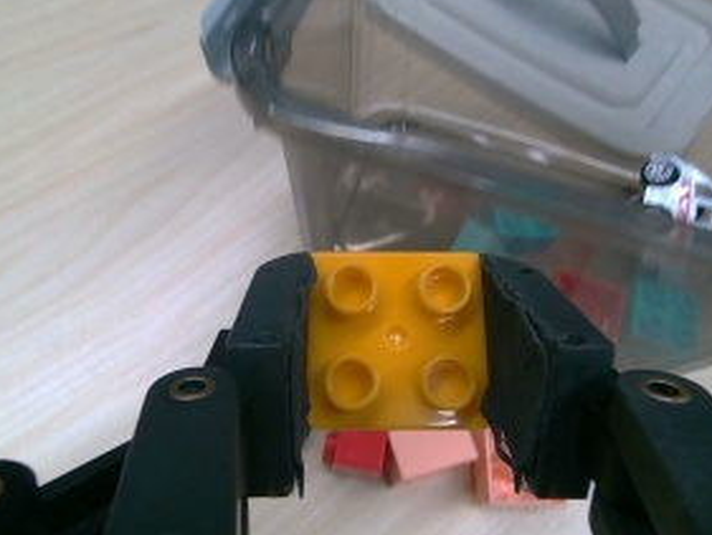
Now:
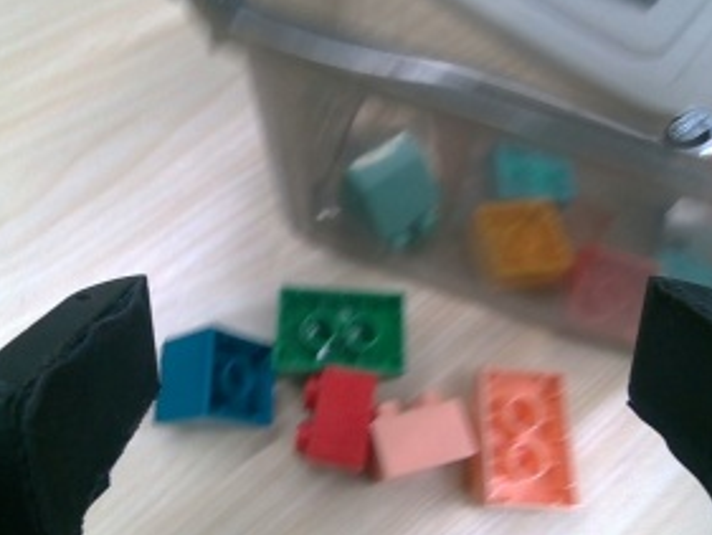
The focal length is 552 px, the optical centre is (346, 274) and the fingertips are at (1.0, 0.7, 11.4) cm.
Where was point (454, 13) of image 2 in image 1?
[450, 72]
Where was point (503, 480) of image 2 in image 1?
[503, 482]
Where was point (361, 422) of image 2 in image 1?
[380, 432]
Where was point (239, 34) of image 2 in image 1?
[274, 118]
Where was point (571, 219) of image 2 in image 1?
[556, 252]
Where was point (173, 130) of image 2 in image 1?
[208, 181]
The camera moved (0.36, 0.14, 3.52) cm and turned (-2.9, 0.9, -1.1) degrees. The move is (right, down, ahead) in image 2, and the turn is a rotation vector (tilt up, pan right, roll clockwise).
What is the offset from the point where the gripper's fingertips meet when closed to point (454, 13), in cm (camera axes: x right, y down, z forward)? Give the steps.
In image 1: (450, 72)
Lens distortion: small
Without the rotation = (450, 72) rotated by (2.9, -0.9, 1.1) degrees = (447, 42)
Disparity in y = 42 − 13 = 29 px
Pixels from centre = 42 − 274 = -232 px
Depth = (focal length × move down − pixels from centre × move ahead) ÷ disparity = (552 × 0.14 − (-232) × 3.52) ÷ 29 = (77.28 − (-816.64)) ÷ 29 = 893.92 ÷ 29 = 30.8 cm
Right of the camera = (x − centre x) × depth ÷ focal length = (454 − 346) × 30.8 ÷ 552 = 6.0 cm
Down from the camera = (y − centre y) × depth ÷ focal length = (13 − 274) × 30.8 ÷ 552 = -14.6 cm
From the fingertips = (right, down, depth) − fingertips = (6.0, -14.6, 30.8) − (1.0, 0.7, 11.4) = (5.0, -15.3, 19.4) cm
Is that point where the fingertips would close? no
